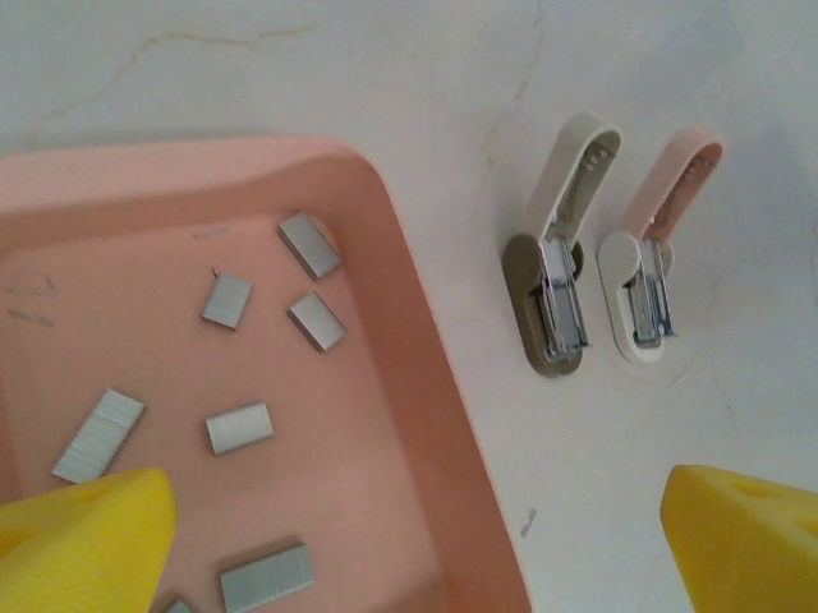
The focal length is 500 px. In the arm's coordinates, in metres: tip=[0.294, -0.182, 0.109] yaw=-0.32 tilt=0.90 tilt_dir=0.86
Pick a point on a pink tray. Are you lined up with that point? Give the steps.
Pink tray: pixel (371, 475)
Going straight down, the gripper lands at: (302, 493)
Gap right in the image ≈ 0.025 m
Gap up in the image ≈ 0.006 m
Image right, in the arm's axes = (cos(yaw), sin(yaw)) = (cos(-0.32), sin(-0.32)) = (0.949, -0.315)
Image up, in the arm's axes = (-sin(yaw), cos(yaw)) = (0.315, 0.949)
Move = gap right × image right + gap up × image up = 0.025 × (0.949, -0.315) + 0.006 × (0.315, 0.949) = (0.026, -0.002) m
New position = tip + move = (0.294, -0.182) + (0.026, -0.002) = (0.320, -0.184) m
Distance to move = √(0.026² + (-0.002)²) = 0.026 m
Lined up (within 0.02 m)? 0.026 ≥ 0.02, so no
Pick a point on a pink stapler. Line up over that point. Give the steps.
Pink stapler: pixel (637, 254)
Going straight down, the gripper lands at: (302, 493)
Gap right in the image ≈ 0.150 m
Gap up in the image ≈ 0.109 m
Image right, in the arm's axes = (cos(yaw), sin(yaw)) = (cos(-0.32), sin(-0.32)) = (0.949, -0.315)
Image up, in the arm's axes = (-sin(yaw), cos(yaw)) = (0.315, 0.949)
Move = gap right × image right + gap up × image up = 0.150 × (0.949, -0.315) + 0.109 × (0.315, 0.949) = (0.177, 0.056) m
New position = tip + move = (0.294, -0.182) + (0.177, 0.056) = (0.471, -0.126) m
Distance to move = √(0.177² + 0.056²) = 0.186 m
Lined up before moving (within 0.02 m)? 0.186 ≥ 0.02, so no
